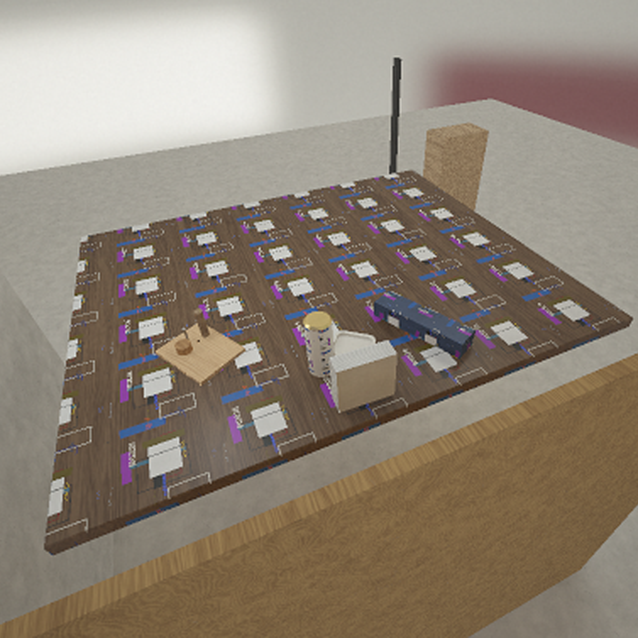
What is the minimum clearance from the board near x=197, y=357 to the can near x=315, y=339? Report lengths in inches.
6
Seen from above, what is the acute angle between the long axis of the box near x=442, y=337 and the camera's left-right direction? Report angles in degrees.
43
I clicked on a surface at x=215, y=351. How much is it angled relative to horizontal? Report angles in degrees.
0
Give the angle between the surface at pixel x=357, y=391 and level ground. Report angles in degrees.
90
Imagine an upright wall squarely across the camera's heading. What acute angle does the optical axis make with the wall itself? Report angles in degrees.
49
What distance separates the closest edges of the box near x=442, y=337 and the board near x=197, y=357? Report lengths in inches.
12
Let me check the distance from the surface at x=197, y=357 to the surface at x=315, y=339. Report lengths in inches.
11
